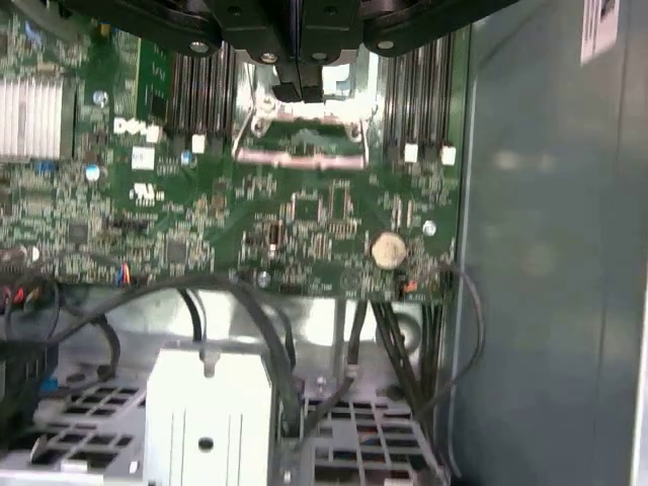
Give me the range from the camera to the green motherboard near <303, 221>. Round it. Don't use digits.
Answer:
nine inches
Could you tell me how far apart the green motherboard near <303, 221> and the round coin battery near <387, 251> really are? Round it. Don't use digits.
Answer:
two inches
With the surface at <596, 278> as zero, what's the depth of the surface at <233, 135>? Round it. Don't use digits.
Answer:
four inches
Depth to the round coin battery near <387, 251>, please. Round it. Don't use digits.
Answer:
nine inches
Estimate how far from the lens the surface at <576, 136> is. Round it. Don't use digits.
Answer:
five inches
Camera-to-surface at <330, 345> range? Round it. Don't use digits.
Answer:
ten inches
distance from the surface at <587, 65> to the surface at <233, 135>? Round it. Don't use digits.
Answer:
seven inches
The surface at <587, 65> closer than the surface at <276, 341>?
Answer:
yes
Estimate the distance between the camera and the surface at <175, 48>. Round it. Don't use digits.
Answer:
four inches
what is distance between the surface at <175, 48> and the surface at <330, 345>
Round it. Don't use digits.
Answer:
seven inches
